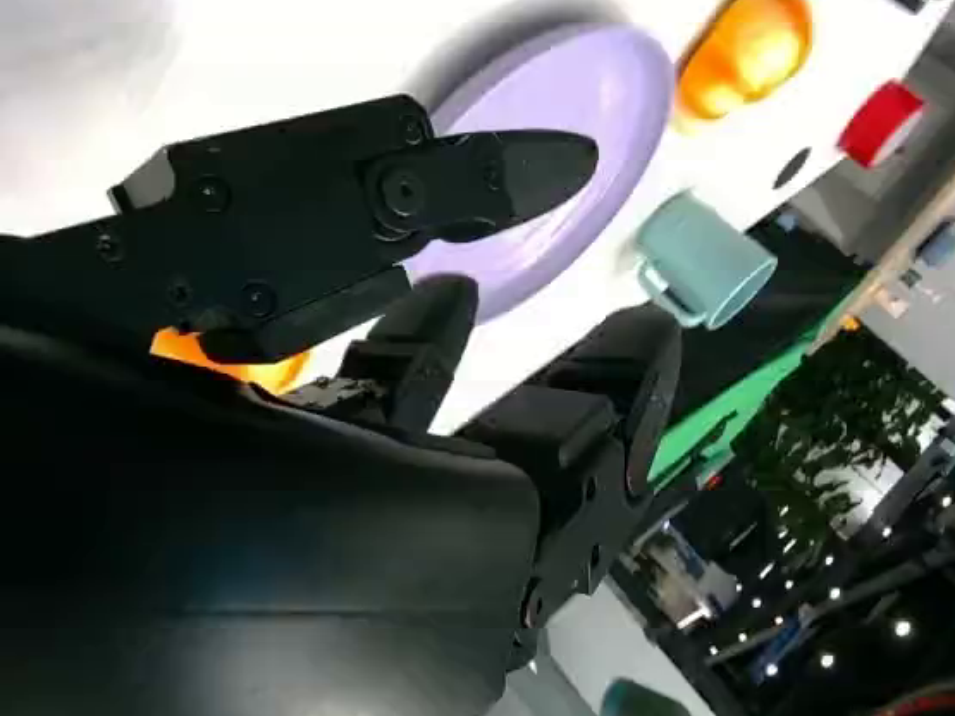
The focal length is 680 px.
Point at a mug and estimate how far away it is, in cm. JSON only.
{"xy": [701, 272], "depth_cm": 54.1}
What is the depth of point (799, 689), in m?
4.747
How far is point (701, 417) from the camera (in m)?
1.076
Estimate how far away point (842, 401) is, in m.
3.996
